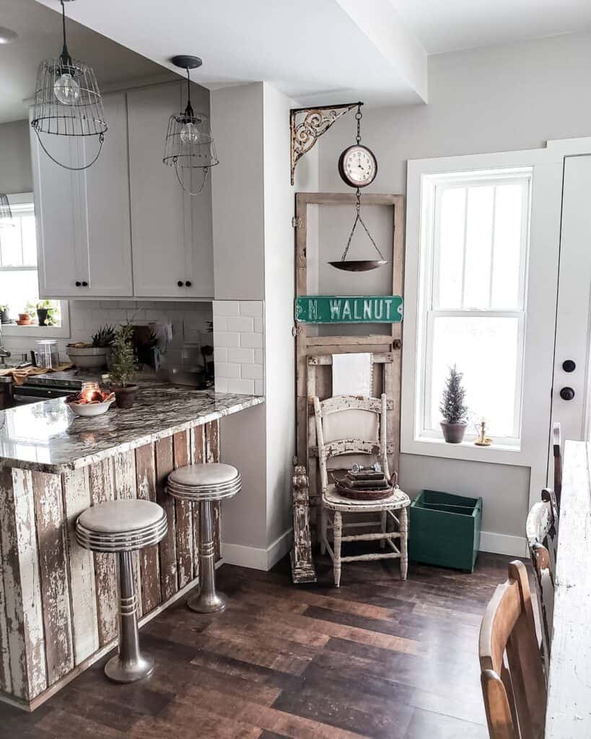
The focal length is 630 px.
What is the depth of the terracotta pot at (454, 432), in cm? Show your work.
Edges: (440, 425), (466, 425)
Actual size ≈ 15.0 cm
Size in the image = 466 − 440 = 26 px
Depth = focal length × actual size ÷ size in the image = 630 × 15.0 ÷ 26 = 363.5 cm
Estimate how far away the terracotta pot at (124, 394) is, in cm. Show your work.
Edges: (113, 391), (138, 391)
Actual size ≈ 12.1 cm
Size in the image = 138 − 113 = 25 px
Depth = focal length × actual size ÷ size in the image = 630 × 12.1 ÷ 25 = 304.9 cm
